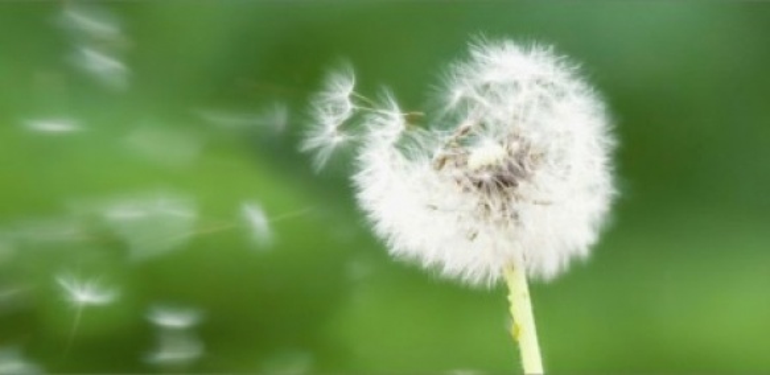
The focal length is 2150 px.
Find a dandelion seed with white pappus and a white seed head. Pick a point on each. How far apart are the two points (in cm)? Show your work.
Dandelion seed with white pappus: at (83, 297), depth: about 41.7 cm
White seed head: at (494, 168), depth: about 30.3 cm
Offset in the image plane: about 7.8 cm
Depth offset = 41.7 - 30.3 = 11.4 cm
Total distance = sqrt(offset in the image plane^2 + depth offset^2) = sqrt(7.8^2 + 11.4^2) = 13.8 cm
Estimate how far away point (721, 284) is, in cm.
42.8
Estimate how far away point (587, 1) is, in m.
0.433
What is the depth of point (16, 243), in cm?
41.6
